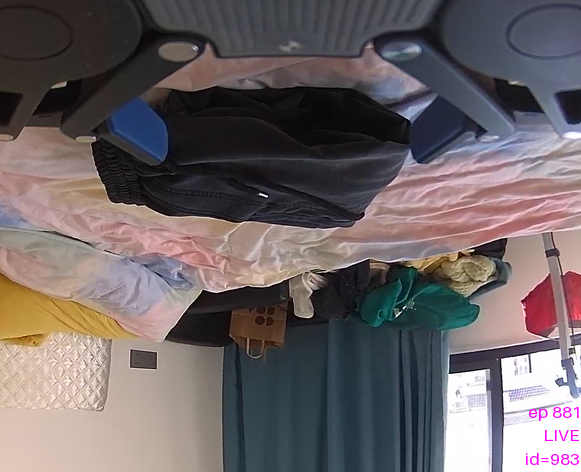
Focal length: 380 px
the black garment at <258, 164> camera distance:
16.7 inches
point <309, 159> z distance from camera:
15.0 inches
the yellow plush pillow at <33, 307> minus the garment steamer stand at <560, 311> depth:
-8.4 inches
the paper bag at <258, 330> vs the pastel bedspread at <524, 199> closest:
The pastel bedspread
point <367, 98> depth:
15.9 inches
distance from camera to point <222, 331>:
79.7 inches
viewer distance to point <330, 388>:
74.2 inches
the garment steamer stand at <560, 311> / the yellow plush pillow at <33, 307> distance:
68.8 inches
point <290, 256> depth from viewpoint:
36.5 inches
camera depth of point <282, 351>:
83.5 inches
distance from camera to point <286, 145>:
14.8 inches
